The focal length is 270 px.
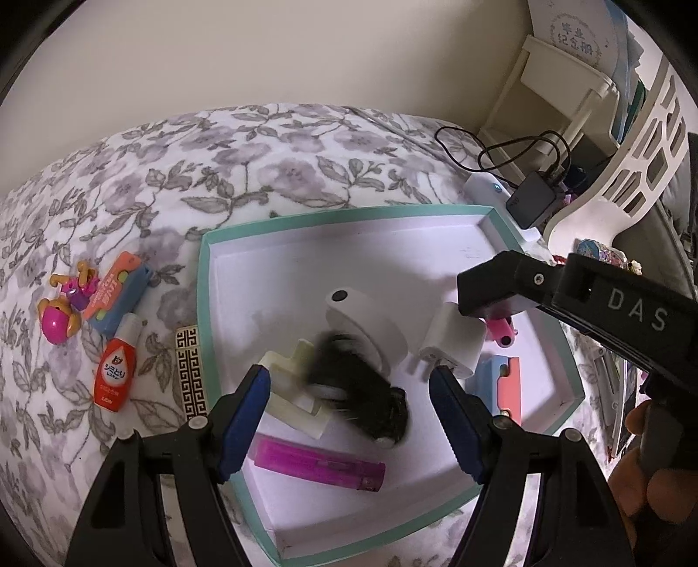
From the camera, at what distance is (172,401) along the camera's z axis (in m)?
0.143

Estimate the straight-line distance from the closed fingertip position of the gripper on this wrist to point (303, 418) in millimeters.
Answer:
37

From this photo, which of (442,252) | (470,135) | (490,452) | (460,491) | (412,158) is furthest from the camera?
(470,135)

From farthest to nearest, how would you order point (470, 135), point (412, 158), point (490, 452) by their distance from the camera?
point (470, 135) > point (412, 158) > point (490, 452)

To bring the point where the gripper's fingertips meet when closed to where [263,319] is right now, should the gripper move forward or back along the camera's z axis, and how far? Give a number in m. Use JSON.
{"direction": "forward", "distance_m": 0.049}

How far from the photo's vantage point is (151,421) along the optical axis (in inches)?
5.20

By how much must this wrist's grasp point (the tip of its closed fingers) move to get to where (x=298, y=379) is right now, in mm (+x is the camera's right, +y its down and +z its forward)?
(-28, 10, 13)

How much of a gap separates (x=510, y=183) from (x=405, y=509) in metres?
0.436

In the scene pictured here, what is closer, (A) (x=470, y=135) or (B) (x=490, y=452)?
(B) (x=490, y=452)

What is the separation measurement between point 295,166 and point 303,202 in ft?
0.194

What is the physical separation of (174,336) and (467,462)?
0.190 m

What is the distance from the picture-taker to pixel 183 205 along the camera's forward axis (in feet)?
0.698

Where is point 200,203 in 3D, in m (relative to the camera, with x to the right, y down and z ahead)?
(-0.141, -0.092, 0.217)

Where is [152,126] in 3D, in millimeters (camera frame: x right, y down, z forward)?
(-313, -278, 274)

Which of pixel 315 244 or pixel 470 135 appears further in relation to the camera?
pixel 470 135

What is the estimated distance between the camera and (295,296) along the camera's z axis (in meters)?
0.192

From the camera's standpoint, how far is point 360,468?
0.139 meters

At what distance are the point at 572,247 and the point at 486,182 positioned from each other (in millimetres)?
222

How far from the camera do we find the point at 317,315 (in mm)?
189

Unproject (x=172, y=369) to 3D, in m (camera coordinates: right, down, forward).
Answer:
(-0.122, 0.048, 0.153)

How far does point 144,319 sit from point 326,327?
5.63 inches

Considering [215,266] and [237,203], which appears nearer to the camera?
[215,266]

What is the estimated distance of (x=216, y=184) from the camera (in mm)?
231

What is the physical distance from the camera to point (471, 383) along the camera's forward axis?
0.183 metres

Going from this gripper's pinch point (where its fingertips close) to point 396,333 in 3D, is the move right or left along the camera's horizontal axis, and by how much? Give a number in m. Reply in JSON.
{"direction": "right", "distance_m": 0.027}

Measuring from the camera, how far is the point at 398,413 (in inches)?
5.00

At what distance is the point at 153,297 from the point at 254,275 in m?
0.087
